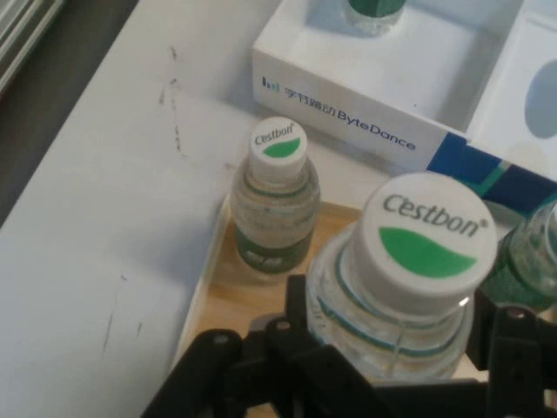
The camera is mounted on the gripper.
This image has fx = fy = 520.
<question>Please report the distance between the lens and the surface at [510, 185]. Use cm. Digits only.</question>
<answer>44.5</answer>
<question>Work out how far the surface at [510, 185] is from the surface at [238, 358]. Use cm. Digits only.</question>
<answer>37.7</answer>
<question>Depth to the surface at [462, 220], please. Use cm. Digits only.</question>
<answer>12.8</answer>
